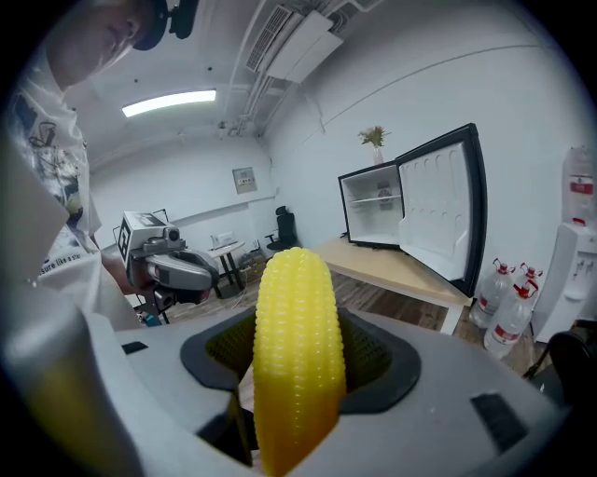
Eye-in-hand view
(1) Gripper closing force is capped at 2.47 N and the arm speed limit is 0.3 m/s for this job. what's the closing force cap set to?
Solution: The closing force is capped at 2.47 N.
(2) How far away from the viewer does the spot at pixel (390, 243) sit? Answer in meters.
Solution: 0.73 m
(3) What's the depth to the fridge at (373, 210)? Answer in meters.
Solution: 0.95 m
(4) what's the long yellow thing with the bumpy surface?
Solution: It's an ear of corn, or a realistic imitation of one.
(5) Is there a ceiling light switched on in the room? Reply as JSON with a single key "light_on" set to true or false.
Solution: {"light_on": true}
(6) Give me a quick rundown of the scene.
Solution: A gripper is up close in a white-walled room, with a yellow ear of corn between its jaws. To the right, a small fridge stands open on a wooden-topped table, with large water bottles and a dispenser nearby. On the left there's a person and another handheld gripper, with an office chair and a small table further back.
